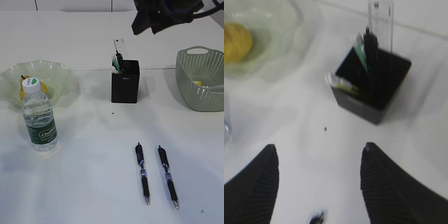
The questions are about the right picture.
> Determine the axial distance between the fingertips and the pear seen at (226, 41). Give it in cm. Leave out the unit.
30.7
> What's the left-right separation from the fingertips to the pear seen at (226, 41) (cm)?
14.7 to the left
